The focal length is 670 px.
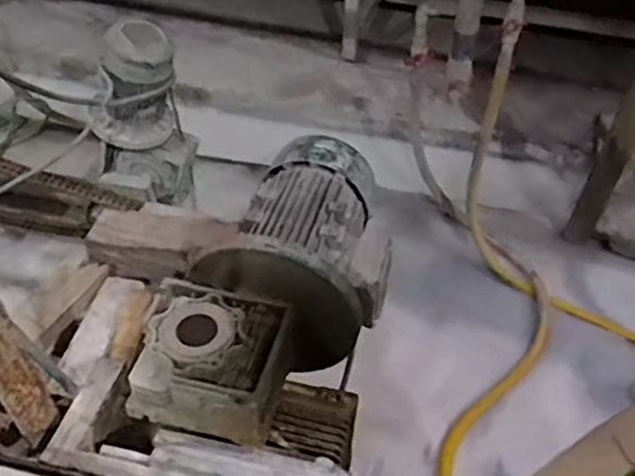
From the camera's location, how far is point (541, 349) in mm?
1645

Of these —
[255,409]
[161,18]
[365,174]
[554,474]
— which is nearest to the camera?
[554,474]

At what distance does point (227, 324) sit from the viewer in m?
0.656

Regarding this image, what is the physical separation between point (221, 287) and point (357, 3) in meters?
1.882

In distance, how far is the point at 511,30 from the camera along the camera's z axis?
1.363 meters

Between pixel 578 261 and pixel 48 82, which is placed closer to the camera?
pixel 578 261

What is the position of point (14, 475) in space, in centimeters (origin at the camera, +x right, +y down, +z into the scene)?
(-27.2, 21.3, 60.3)

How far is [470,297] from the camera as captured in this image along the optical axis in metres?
1.730

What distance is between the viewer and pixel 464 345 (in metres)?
1.652

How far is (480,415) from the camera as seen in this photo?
4.992 feet

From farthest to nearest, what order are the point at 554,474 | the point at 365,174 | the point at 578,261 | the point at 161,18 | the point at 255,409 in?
1. the point at 161,18
2. the point at 578,261
3. the point at 365,174
4. the point at 255,409
5. the point at 554,474

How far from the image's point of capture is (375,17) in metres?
2.453

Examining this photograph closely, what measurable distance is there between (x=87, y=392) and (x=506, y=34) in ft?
3.566

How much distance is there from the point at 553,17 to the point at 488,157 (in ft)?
2.223

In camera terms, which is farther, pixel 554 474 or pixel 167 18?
pixel 167 18

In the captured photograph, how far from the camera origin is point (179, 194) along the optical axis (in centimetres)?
165.4

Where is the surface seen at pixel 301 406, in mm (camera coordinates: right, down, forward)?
(-18, 191, 752)

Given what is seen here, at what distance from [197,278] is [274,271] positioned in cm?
9.2

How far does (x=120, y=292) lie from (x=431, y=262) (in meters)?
1.026

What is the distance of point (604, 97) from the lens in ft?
8.311

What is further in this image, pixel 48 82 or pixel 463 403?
pixel 48 82

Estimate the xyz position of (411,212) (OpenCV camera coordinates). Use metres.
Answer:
(0.274, -0.073, 1.931)

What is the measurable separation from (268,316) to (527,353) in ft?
3.752
